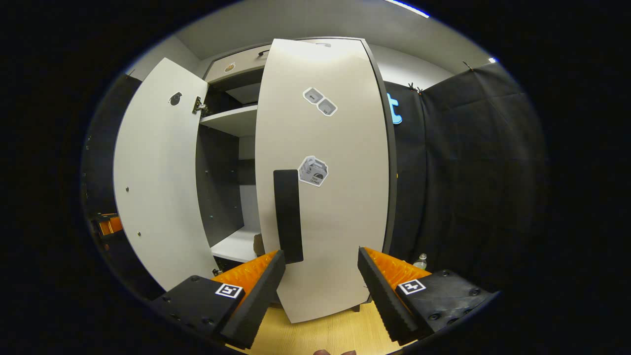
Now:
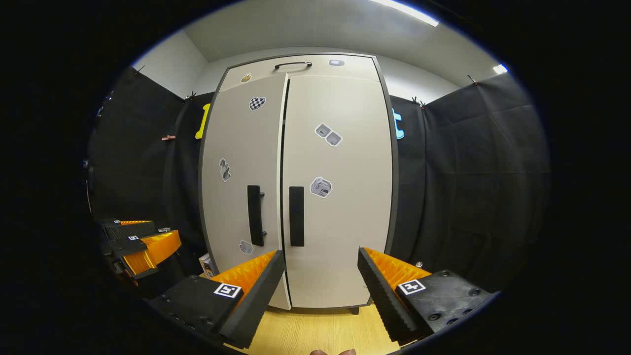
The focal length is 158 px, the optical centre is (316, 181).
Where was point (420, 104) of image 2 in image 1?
[417, 90]
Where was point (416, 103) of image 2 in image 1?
[413, 89]
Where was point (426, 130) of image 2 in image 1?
[425, 116]
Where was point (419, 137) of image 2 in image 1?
[418, 123]
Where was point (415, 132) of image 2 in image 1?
[414, 118]
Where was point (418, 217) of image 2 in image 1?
[420, 205]
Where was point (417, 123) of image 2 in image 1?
[415, 109]
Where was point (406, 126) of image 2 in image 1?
[404, 112]
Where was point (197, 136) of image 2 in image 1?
hidden
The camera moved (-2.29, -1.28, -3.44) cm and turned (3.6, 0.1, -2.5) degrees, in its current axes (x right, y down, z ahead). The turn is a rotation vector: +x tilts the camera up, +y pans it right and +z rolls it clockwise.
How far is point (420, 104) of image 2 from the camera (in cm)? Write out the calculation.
Same point in image 1: (417, 90)
Lens distortion: too large to triangulate
Estimated depth: about 102.3 cm
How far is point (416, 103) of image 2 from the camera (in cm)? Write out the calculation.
Same point in image 1: (413, 89)
Lens distortion: too large to triangulate
Estimated depth: about 102.5 cm
